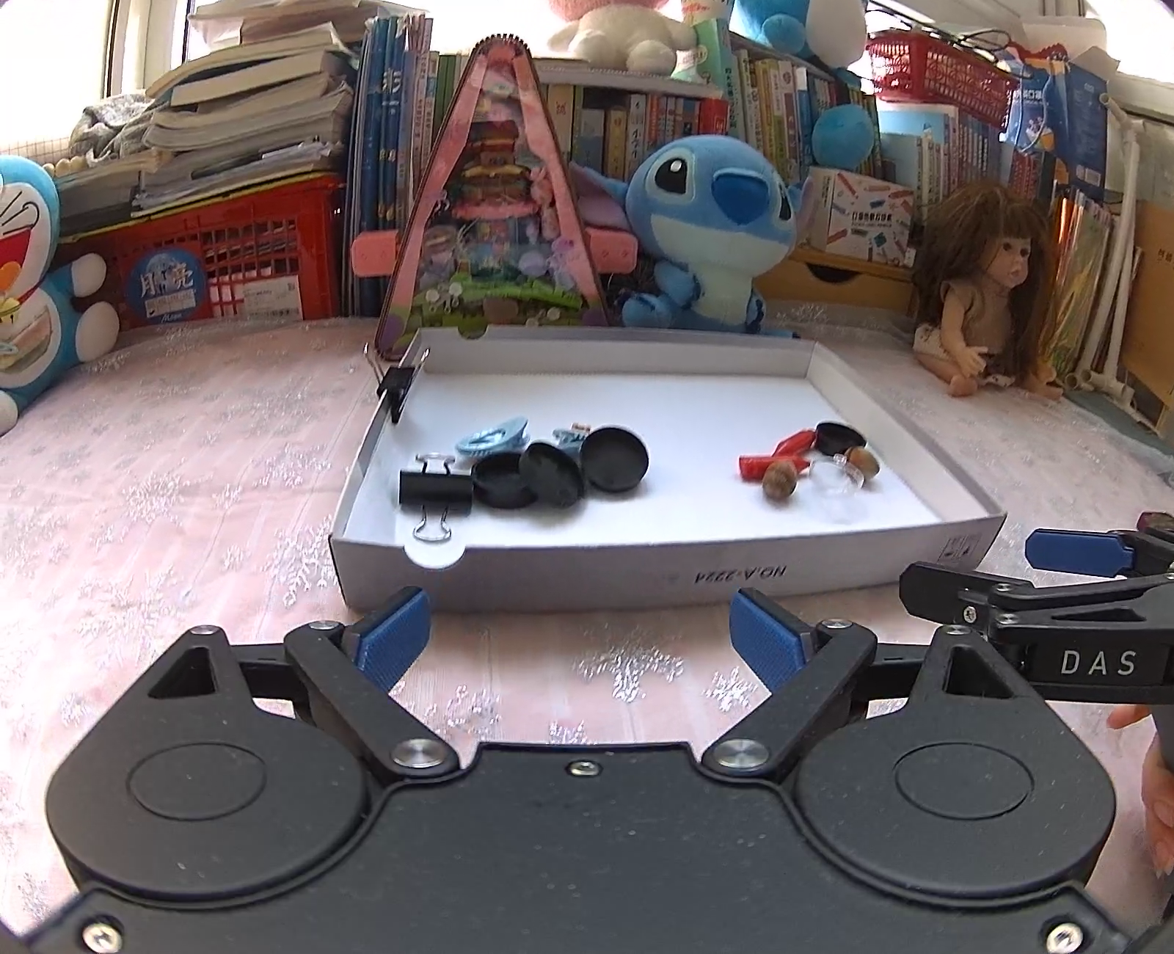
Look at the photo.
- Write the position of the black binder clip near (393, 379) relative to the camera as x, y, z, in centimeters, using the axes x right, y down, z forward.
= (-10.2, -4.5, 28.1)
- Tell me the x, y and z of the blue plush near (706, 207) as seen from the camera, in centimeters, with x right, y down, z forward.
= (9.3, -19.3, 37.5)
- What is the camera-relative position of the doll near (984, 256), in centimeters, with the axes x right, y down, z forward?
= (41.5, -21.3, 42.5)
